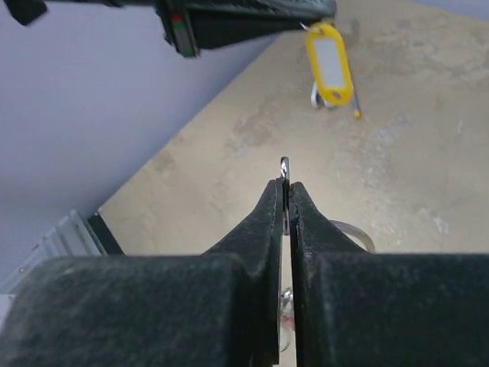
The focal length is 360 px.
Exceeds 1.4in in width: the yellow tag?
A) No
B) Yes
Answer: A
